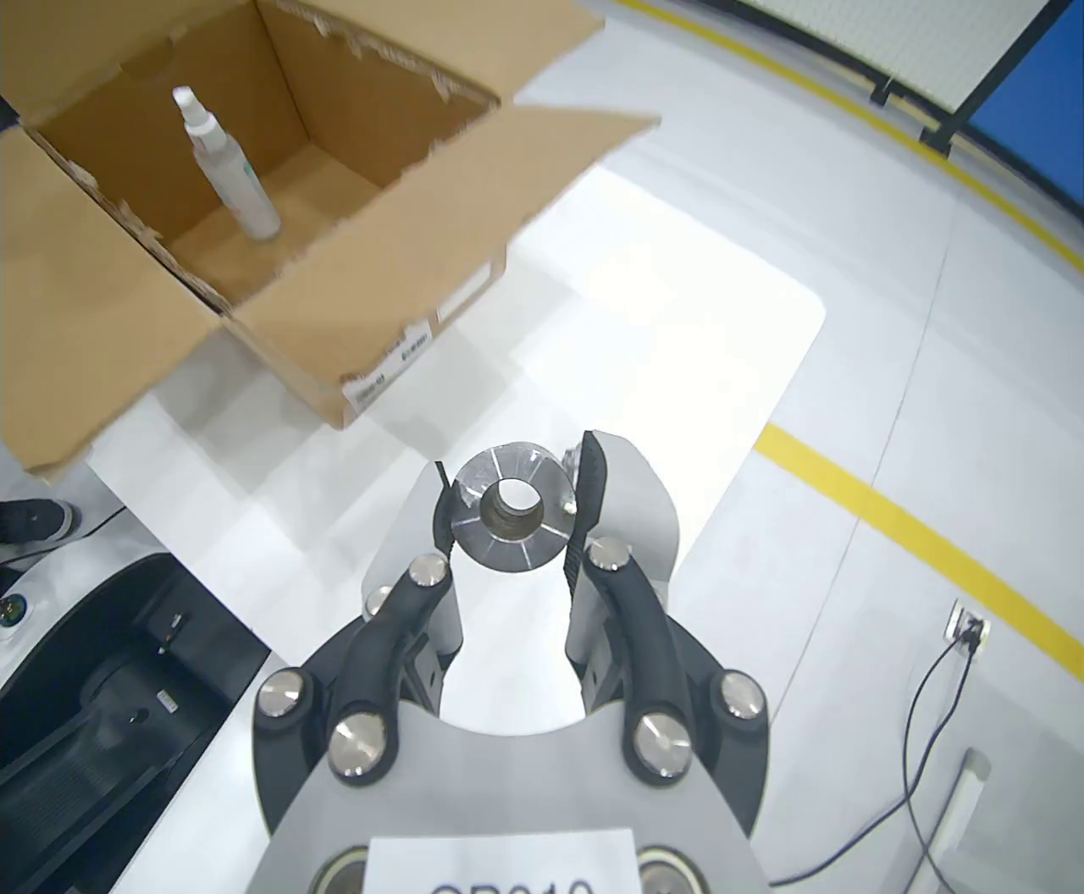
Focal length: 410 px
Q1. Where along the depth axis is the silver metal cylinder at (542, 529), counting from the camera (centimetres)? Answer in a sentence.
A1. The silver metal cylinder at (542, 529) sits 11.1 cm from the camera.

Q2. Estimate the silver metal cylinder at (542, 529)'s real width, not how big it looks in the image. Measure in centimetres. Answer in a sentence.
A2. The silver metal cylinder at (542, 529) has a width of 3.4 cm.

